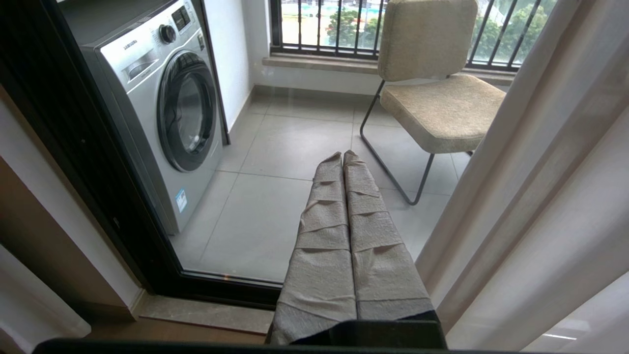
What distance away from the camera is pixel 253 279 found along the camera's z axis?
1.160 meters

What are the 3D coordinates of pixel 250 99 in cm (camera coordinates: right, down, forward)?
(-43.8, -54.8, 206.6)

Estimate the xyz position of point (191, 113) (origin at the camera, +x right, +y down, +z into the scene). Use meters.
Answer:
(-0.508, -0.278, 1.267)

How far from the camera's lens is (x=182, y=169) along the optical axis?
4.015 ft

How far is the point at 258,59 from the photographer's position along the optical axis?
1.957m

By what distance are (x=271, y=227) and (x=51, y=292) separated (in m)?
0.778

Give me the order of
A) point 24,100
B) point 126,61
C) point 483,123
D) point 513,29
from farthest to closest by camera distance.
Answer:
point 513,29 > point 483,123 > point 126,61 > point 24,100

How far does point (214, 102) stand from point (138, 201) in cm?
67.9

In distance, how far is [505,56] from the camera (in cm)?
192.5

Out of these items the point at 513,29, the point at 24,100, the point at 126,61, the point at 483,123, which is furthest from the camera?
the point at 513,29

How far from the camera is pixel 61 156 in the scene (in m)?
0.724

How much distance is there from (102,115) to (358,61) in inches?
62.50

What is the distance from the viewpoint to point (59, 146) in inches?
27.73

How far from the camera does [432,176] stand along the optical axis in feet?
5.559

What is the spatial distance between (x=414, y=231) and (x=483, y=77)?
1.128m

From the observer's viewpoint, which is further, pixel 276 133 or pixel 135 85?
pixel 276 133

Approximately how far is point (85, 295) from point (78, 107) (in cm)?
68.9

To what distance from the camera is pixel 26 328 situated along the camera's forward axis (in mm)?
883

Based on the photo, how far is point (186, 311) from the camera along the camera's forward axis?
1118 mm

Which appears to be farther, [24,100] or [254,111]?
[254,111]

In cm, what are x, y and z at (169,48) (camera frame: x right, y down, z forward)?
(-50.6, -46.0, 106.6)

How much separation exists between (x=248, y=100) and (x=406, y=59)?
100.7 centimetres

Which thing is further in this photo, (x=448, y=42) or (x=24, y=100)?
(x=448, y=42)
